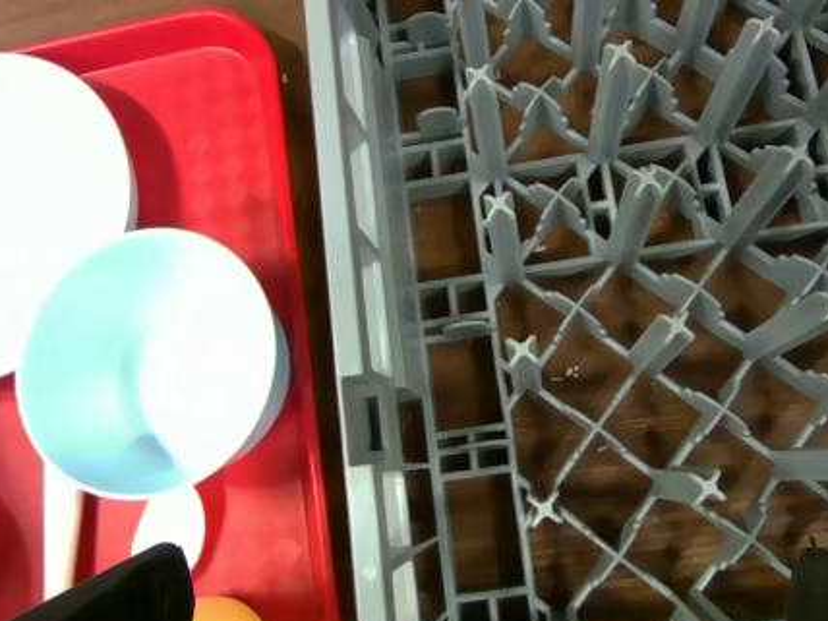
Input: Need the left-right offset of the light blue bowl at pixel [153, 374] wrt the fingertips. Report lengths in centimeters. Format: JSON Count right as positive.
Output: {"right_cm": -17.0}
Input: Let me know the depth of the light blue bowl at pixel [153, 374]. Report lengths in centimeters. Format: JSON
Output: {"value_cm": 31.5}
